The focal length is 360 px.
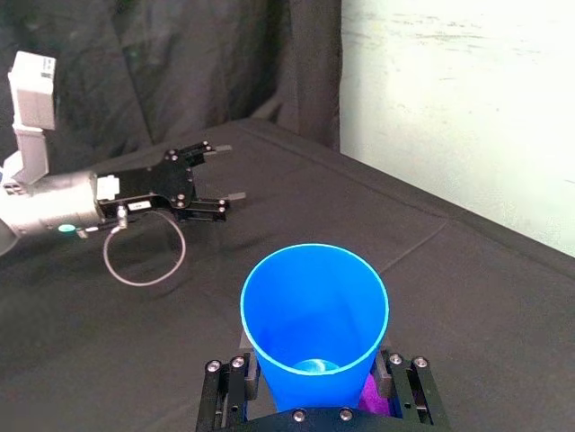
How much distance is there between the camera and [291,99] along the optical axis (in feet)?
3.029

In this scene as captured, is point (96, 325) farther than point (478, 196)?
No

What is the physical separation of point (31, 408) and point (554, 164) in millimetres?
810

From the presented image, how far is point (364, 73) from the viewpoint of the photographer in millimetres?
903

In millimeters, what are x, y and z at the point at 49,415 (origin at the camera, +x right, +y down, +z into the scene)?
(-213, 171, 310)

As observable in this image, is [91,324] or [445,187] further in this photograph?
[445,187]

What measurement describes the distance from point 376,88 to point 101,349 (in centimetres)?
81.6

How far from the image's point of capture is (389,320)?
0.359 meters

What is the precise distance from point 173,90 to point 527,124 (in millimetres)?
708

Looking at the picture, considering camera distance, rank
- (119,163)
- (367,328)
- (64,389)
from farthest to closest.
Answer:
(119,163)
(64,389)
(367,328)

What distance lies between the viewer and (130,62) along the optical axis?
2.311 feet

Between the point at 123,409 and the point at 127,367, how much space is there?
42mm

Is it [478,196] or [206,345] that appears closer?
[206,345]

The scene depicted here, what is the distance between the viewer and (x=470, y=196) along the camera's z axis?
790 mm

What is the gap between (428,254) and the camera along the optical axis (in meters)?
0.429

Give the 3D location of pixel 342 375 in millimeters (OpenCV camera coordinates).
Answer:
(19, 58, 133)

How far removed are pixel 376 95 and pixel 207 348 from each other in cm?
76.9

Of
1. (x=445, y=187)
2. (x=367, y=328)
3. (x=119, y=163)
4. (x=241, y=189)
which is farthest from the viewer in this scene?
(x=445, y=187)

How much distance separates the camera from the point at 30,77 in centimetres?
24.7

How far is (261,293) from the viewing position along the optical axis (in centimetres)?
16.7

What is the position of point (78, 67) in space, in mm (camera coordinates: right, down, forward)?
(-403, -293, 665)

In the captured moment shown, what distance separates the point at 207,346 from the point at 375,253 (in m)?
0.225

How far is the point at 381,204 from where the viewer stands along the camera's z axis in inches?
20.61
